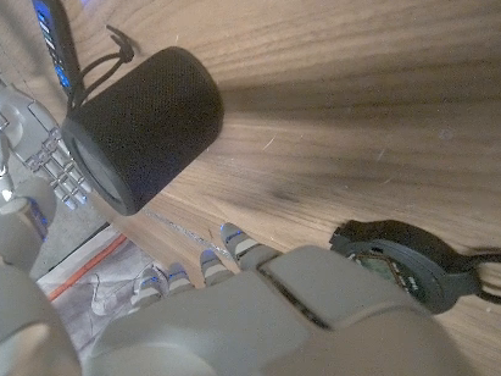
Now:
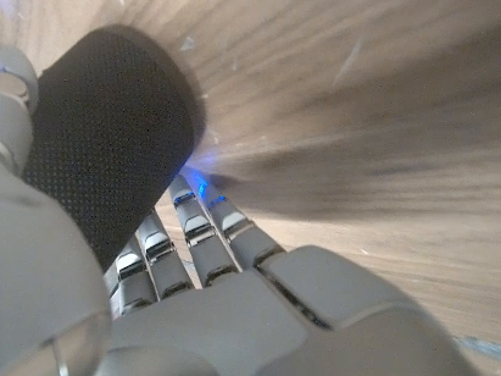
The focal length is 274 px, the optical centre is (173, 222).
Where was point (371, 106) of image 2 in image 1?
[277, 165]
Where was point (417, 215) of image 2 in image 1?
[293, 223]
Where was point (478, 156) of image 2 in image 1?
[312, 202]
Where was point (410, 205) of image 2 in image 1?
[290, 217]
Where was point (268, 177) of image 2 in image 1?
[231, 180]
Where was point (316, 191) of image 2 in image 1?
[253, 196]
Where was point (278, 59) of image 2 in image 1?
[243, 127]
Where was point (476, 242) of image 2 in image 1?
[313, 243]
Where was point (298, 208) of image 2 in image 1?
[243, 203]
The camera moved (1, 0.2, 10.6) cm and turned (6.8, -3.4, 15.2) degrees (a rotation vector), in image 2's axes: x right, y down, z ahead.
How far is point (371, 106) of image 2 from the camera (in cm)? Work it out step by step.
In image 1: (277, 165)
Lens distortion: small, but non-square pixels can throw off triangulation
Depth by eye ≈ 9.7 cm
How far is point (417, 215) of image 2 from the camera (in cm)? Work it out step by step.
In image 1: (293, 223)
Lens distortion: small
Without the rotation = (293, 223) rotated by (-6.8, 3.4, -15.2) degrees = (313, 221)
Shift in x = 313 - 417 = -104 px
Pixels from centre = 313 - 173 = 140 px
Depth = (focal length * move right - pixels from centre * move ahead) / shift = (274 * 1 - 140 * 10.6) / (-104) = (274 - 1484) / (-104) = -1210 / (-104) = 11.6 cm
